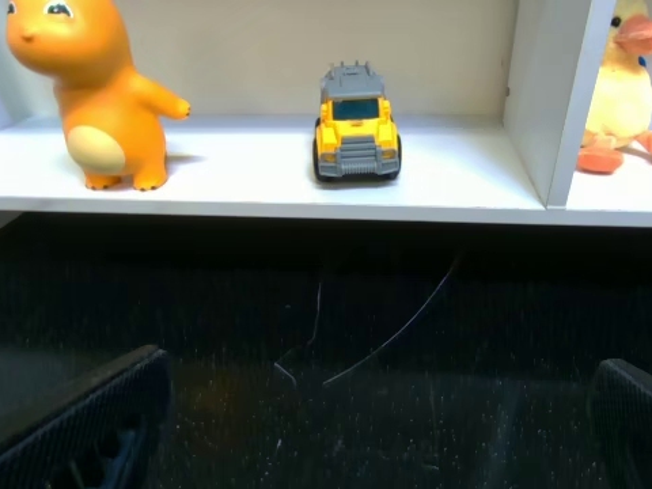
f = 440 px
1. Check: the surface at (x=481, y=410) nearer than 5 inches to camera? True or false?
False
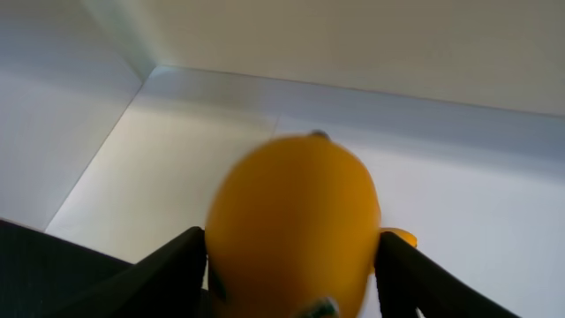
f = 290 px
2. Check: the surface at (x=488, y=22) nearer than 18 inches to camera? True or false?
True
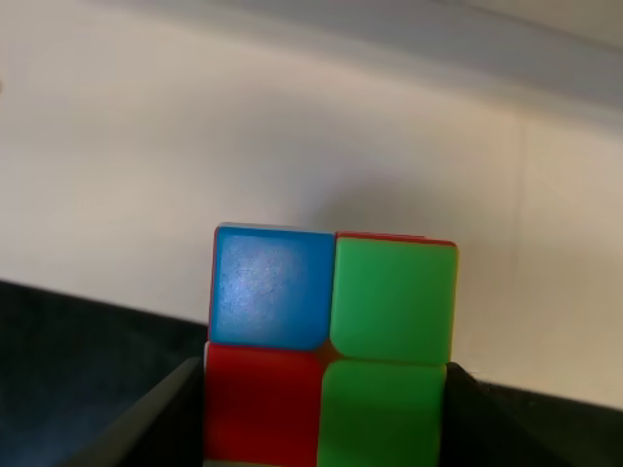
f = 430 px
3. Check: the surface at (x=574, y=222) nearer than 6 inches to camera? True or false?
False
